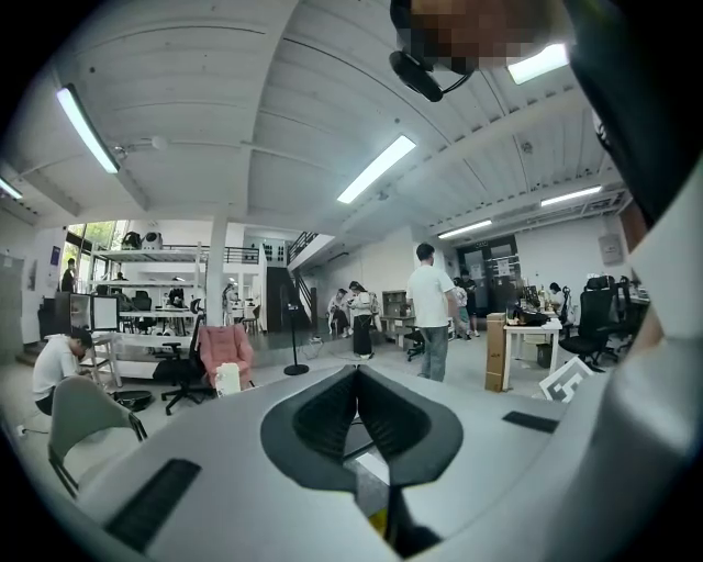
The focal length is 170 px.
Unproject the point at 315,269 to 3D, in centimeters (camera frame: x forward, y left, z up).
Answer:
(640.5, 151.4, 50.5)

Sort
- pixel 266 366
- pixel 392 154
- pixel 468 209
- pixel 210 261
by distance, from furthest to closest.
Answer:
pixel 468 209 → pixel 266 366 → pixel 210 261 → pixel 392 154

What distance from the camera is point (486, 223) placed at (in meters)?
2.516

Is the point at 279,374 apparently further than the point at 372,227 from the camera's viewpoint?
No

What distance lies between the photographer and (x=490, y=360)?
4.631ft

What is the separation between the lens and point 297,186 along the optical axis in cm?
222.0

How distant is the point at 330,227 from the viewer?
339.7cm

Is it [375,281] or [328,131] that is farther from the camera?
[375,281]

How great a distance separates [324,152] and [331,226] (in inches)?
71.21

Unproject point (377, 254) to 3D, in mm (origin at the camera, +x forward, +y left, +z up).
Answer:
(4289, -601, 742)

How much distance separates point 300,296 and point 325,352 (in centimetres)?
306.9

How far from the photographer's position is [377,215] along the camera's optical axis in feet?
10.744

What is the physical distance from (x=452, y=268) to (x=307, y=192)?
14.182ft

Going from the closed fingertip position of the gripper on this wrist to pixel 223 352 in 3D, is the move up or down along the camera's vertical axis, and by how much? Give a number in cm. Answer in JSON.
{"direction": "down", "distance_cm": 84.7}

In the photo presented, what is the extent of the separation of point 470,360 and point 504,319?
4.341 feet

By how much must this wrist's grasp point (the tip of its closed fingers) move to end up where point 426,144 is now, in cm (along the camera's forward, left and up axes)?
(139.7, -82.9, 165.6)

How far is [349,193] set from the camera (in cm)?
190.4

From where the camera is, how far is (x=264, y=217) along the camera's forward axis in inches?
107.04

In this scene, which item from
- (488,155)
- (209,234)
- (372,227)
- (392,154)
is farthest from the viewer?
(209,234)

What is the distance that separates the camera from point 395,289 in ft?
12.622

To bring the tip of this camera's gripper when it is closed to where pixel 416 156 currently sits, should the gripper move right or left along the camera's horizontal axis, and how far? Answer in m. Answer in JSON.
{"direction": "right", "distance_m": 0.771}

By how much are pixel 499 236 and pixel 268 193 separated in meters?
5.743

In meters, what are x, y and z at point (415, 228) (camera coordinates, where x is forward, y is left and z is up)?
(3.657, -1.435, 1.254)

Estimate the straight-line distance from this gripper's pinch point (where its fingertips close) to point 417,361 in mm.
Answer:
3103

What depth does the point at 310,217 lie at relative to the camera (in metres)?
3.191

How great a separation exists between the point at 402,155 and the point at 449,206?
7.117 feet
